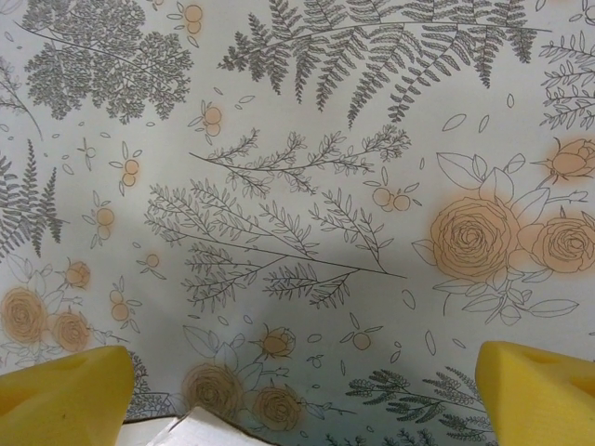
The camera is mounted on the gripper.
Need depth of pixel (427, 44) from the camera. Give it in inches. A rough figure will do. 7 inches
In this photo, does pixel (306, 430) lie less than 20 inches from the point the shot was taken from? yes
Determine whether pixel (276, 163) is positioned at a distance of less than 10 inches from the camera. yes
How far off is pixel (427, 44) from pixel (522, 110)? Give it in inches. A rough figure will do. 2 inches
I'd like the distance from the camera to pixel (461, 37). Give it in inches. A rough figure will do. 7 inches
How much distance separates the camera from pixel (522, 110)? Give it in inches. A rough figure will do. 7 inches
